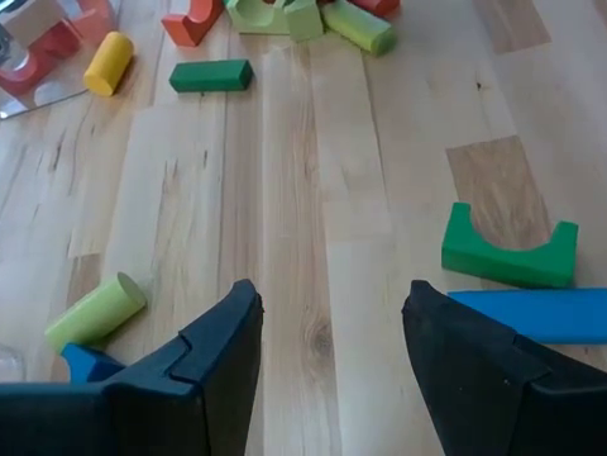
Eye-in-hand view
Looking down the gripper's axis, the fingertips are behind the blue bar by 3.1 inches.
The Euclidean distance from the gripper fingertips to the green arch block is 5.4 inches.
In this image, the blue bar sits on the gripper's right.
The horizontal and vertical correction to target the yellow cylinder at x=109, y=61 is 7.6 inches to the left and 3.0 inches up.
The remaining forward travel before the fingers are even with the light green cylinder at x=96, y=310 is 5.4 inches.
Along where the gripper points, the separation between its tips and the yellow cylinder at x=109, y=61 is 13.3 inches.
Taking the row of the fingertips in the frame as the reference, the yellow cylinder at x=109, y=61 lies above it.
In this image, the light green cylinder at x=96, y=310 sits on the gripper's left.
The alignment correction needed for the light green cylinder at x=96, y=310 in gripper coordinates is 5.5 inches to the left and 3.3 inches down.
